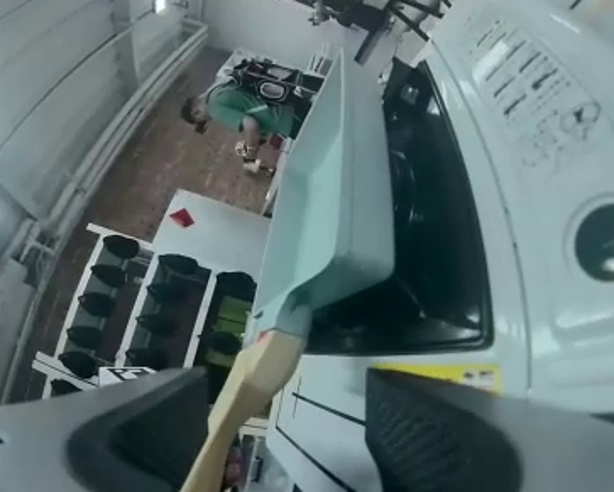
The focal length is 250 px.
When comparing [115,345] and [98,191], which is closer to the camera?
[115,345]

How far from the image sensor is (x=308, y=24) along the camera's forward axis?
118.09 inches

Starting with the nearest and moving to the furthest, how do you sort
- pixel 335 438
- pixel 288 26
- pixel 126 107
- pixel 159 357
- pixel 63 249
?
pixel 335 438 < pixel 159 357 < pixel 63 249 < pixel 126 107 < pixel 288 26

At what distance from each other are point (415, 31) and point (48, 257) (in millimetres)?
3169

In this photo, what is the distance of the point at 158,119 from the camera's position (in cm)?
268.2

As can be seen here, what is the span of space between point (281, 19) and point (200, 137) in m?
2.200

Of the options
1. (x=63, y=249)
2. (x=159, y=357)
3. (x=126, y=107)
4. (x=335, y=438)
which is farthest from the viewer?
(x=126, y=107)

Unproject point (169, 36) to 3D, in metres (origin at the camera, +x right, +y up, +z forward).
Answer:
(-1.911, 3.062, 2.764)

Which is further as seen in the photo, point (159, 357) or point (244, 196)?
point (244, 196)

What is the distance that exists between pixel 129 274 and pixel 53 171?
4.214ft

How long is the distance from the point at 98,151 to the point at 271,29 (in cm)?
302.4

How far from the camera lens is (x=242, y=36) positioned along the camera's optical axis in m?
3.233

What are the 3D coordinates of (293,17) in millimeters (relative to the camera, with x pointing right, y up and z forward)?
(-127, 3271, 2943)

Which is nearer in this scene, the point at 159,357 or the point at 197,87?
the point at 159,357

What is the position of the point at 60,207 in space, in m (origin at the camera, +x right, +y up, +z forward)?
(-2.062, 0.337, 1.580)

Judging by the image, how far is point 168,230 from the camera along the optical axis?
1690mm

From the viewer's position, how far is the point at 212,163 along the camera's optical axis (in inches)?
108.06

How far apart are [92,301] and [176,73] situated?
3224mm

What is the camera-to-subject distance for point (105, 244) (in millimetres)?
1429

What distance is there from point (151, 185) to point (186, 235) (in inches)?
45.44

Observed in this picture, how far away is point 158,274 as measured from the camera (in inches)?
61.90

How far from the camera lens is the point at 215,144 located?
2854mm

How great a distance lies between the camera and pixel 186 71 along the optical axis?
3.136 metres
